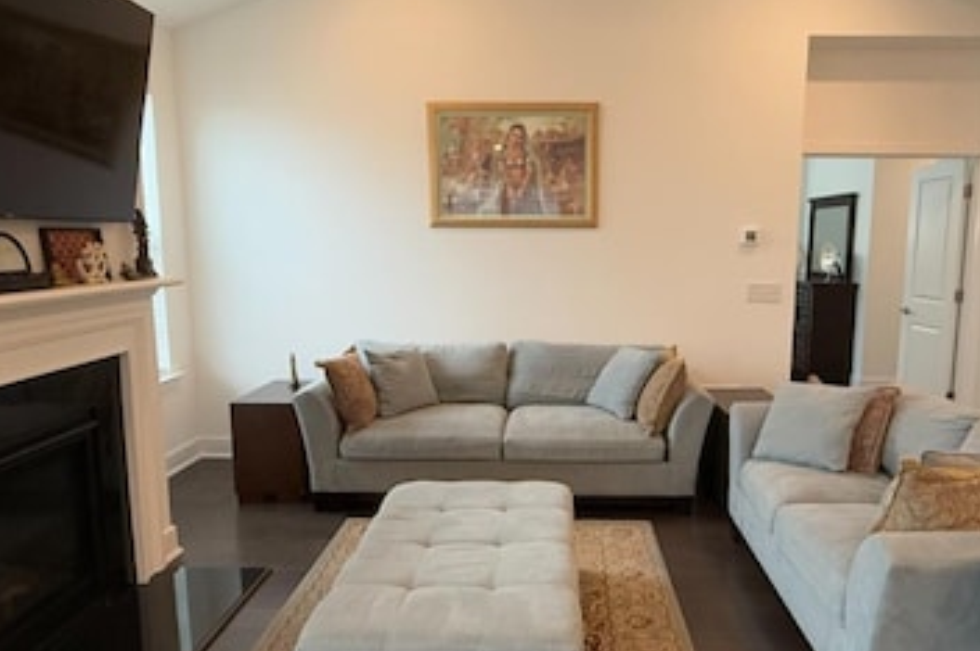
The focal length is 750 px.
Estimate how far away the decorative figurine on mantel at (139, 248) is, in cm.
314.8
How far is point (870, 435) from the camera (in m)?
3.244
